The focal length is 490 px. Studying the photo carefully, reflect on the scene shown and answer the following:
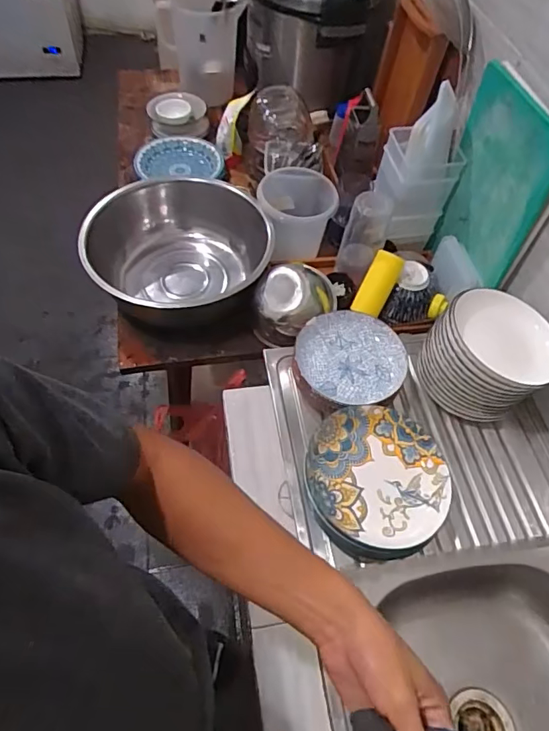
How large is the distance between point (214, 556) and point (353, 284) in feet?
2.318

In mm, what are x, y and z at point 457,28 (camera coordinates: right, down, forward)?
(404, -744, 1067)

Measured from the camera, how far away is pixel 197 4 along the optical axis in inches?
50.09

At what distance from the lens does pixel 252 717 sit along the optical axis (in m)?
1.192

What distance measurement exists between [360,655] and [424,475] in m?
0.417

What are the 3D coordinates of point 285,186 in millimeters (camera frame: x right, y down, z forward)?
(24, -411, 1114)

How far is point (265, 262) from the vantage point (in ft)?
3.336

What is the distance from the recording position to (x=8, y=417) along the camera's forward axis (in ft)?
0.966

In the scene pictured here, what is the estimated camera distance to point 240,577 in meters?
0.446

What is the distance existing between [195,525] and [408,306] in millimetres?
720

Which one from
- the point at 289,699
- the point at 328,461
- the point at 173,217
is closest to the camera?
the point at 289,699

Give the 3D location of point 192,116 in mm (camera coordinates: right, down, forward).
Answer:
(-225, -683, 1325)

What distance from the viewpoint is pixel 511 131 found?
0.843m

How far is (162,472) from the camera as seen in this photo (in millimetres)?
453

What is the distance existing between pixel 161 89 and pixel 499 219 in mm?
1087

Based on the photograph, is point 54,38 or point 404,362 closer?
point 404,362

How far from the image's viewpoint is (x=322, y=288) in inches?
39.31

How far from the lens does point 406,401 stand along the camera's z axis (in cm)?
93.2

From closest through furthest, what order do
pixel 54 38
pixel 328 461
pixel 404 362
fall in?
1. pixel 328 461
2. pixel 404 362
3. pixel 54 38

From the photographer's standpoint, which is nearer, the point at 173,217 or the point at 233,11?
the point at 173,217

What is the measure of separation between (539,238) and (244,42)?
0.987 metres

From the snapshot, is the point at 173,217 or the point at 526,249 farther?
the point at 173,217

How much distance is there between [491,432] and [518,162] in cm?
48.3
